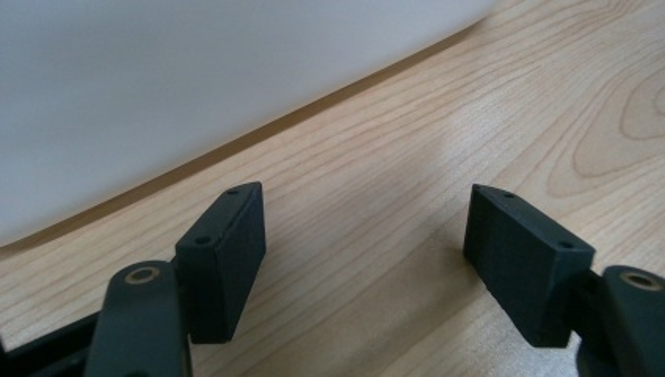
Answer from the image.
What depth does the camera see point 156,121 at? Reply in plain English. About 94 mm from the camera.
quick q: point 485,263 under 58 mm from the cam? No.
what depth is point 494,303 at
Reply in plain English. I'd say 99 mm.
So how far away from us is point 428,333 in this picture? Reply in plain English. Somewhere near 95 mm.
Of the two, point 83,14 and point 477,175, which one is farther back? Reply in plain English. Point 477,175, I'd say.
